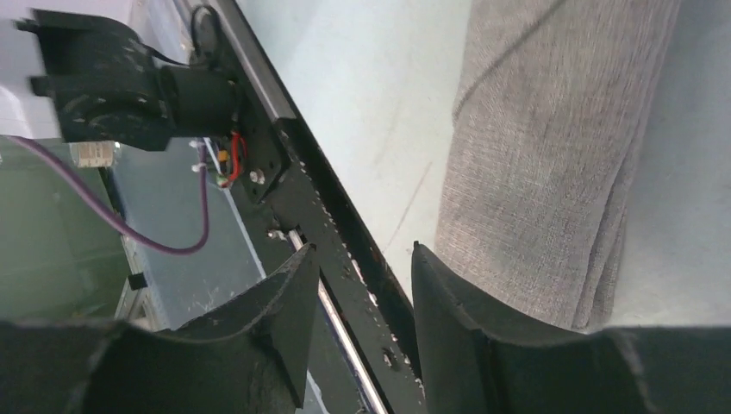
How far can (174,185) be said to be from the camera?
517 millimetres

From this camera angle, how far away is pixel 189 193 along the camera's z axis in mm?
484

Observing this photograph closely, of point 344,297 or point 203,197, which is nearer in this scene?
point 344,297

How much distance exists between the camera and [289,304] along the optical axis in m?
0.089

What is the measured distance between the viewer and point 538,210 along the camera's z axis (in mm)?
154

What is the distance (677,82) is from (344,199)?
0.213m

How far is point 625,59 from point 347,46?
0.180m

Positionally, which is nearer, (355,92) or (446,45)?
(446,45)

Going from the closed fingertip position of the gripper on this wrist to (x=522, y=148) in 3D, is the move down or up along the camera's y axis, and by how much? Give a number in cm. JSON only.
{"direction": "up", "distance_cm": 4.1}

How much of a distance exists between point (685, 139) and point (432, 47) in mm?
130

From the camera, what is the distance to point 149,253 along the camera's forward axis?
2.105ft

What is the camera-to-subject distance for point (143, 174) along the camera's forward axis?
0.607 m

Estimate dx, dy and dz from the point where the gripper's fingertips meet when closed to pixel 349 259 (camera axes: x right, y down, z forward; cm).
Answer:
(-1.3, 2.3, 13.7)

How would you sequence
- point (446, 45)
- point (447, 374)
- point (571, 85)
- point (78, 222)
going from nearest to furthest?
point (447, 374)
point (571, 85)
point (446, 45)
point (78, 222)

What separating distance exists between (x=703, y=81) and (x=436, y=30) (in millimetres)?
126

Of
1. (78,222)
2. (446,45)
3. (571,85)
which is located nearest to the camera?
(571,85)

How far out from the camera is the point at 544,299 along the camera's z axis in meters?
0.182

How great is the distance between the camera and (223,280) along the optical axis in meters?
0.444

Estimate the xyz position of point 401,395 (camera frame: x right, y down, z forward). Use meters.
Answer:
(0.024, 0.136, 0.268)

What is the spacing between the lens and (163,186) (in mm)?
550

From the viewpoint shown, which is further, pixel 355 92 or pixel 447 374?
pixel 355 92

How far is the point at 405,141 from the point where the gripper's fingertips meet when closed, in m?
0.109

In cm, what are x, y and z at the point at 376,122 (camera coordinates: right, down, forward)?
(0.5, -5.7, 25.2)

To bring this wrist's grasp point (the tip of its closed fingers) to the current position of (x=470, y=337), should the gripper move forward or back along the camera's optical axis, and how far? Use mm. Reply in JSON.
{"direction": "back", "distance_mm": 85}

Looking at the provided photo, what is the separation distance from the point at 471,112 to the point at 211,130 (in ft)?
0.843

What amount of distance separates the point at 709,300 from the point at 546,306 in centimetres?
6.1

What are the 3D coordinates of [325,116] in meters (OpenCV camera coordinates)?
(-0.033, -0.070, 0.286)
